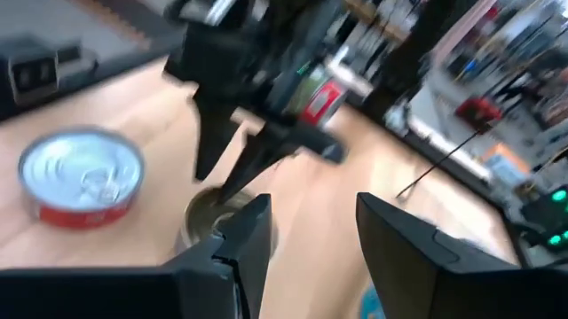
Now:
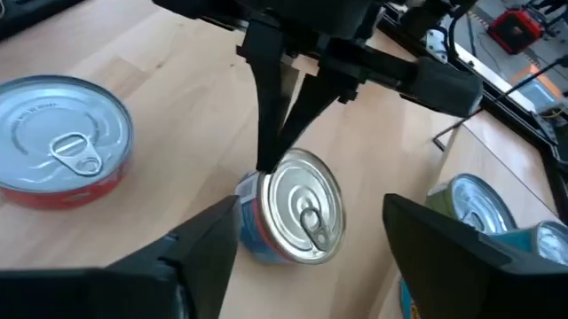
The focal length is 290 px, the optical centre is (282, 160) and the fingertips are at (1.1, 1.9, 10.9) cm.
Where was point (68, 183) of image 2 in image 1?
[91, 206]
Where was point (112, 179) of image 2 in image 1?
[123, 207]
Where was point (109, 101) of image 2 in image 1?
[129, 148]
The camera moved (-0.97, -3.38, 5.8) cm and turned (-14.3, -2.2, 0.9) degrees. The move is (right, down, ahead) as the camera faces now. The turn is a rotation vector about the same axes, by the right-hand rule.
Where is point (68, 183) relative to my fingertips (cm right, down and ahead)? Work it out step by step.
Same point in image 1: (91, 206)
Lens distortion: small
Corrected for the turn = (91, 206) rotated by (14.3, 2.2, -0.9) degrees = (108, 136)
Disparity in y = 136 - 183 = -47 px
Pixels from centre = 136 - 160 = -24 px
Depth = (focal length * move down - pixels from centre * move ahead) / disparity = (290 * (-3.38) - (-24) * 5.8) / (-47) = (-980.2 - (-139.2)) / (-47) = -841 / (-47) = 17.9 cm
Right of the camera = (x - centre x) * depth / focal length = (68 - 282) * 17.9 / 290 = -13.2 cm
Down from the camera = (y - centre y) * depth / focal length = (183 - 160) * 17.9 / 290 = 1.4 cm
Offset = (right, down, depth) - fingertips = (-13.2, 1.4, 17.9) - (1.1, 1.9, 10.9) = (-14.3, -0.5, 7.0) cm
Between the fingers? no
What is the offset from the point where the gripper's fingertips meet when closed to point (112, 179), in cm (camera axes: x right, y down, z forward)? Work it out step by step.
Same point in image 1: (123, 207)
Lens distortion: small
Corrected for the turn = (123, 207) rotated by (14.3, 2.2, -0.9) degrees = (139, 136)
Disparity in y = 136 - 179 = -43 px
Pixels from centre = 136 - 160 = -24 px
Depth = (focal length * move down - pixels from centre * move ahead) / disparity = (290 * (-3.38) - (-24) * 5.8) / (-43) = (-980.2 - (-139.2)) / (-43) = -841 / (-43) = 19.6 cm
Right of the camera = (x - centre x) * depth / focal length = (112 - 282) * 19.6 / 290 = -11.5 cm
Down from the camera = (y - centre y) * depth / focal length = (179 - 160) * 19.6 / 290 = 1.3 cm
Offset = (right, down, depth) - fingertips = (-11.5, 1.3, 19.6) - (1.1, 1.9, 10.9) = (-12.6, -0.6, 8.7) cm
Between the fingers? no
